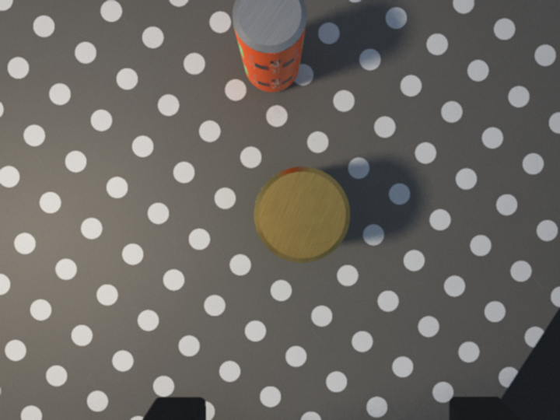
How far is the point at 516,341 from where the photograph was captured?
1.567ft

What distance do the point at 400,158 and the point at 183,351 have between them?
0.943ft

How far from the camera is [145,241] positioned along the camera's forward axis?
47.4cm

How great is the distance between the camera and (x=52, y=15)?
0.468 m

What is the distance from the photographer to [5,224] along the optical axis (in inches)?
18.63

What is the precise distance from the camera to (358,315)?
477 mm

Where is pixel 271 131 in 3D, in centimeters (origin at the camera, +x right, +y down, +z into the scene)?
(-0.9, -7.7, 47.2)

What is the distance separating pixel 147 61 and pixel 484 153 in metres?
0.344

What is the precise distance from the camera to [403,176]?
473 millimetres

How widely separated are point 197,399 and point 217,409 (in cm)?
38.8

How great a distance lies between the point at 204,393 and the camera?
47.8cm

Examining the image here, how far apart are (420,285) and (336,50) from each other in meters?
0.246

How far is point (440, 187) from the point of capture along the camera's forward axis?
1.554ft

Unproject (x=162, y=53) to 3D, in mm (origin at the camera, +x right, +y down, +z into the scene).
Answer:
(-115, -154, 470)

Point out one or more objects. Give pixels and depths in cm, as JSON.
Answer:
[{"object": "can", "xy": [302, 215], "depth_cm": 36.4}]
